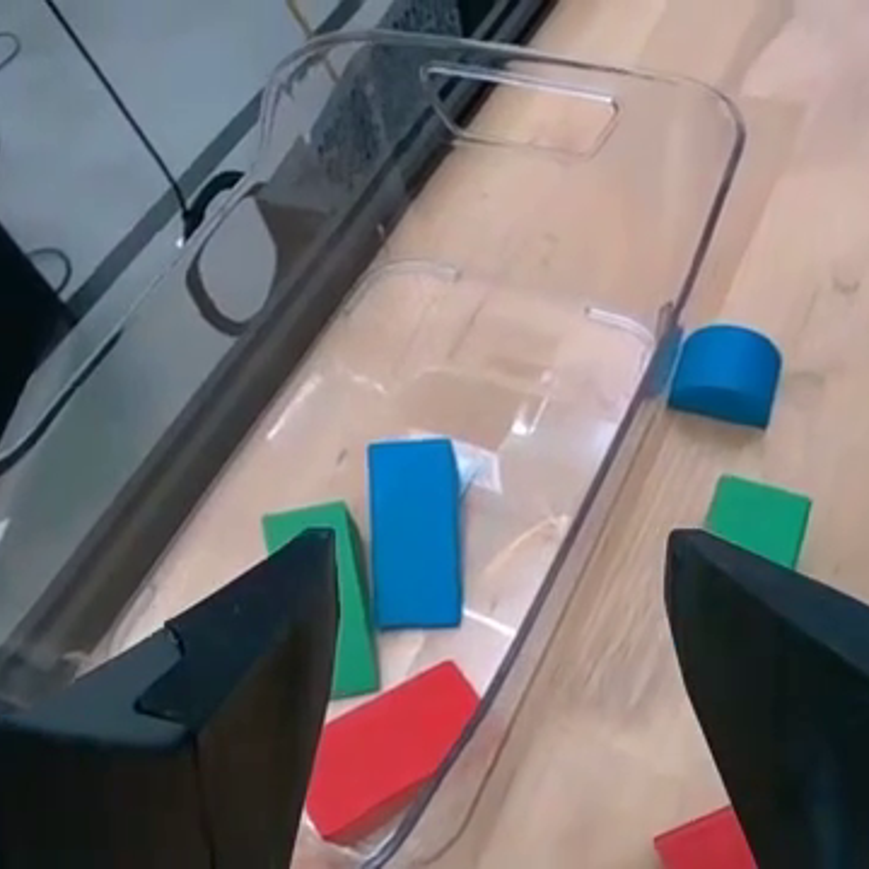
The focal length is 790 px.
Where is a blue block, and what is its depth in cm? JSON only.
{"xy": [413, 479], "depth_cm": 27.6}
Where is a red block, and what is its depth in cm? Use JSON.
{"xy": [387, 744], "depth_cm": 24.5}
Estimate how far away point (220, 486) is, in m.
0.318
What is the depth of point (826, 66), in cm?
38.9
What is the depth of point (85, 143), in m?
1.944
